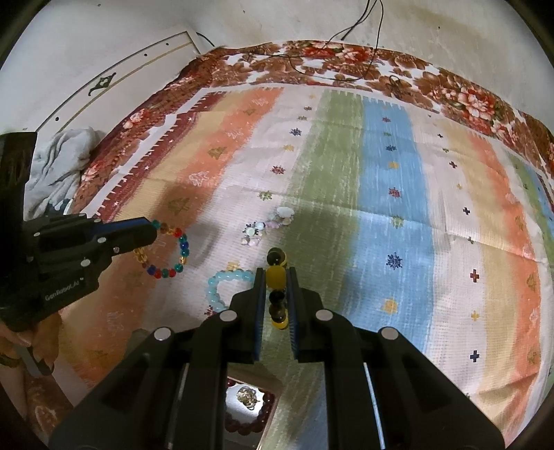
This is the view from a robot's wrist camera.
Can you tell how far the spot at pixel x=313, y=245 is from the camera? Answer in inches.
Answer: It's roughly 10.3 inches from the lens.
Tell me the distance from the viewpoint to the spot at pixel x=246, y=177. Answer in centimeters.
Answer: About 33.9 centimeters.
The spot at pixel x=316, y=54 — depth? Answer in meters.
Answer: Estimated at 0.656 meters.
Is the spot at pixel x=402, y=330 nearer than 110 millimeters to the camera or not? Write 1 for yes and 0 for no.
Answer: 0
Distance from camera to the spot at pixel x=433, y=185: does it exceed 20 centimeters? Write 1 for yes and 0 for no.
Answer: 1
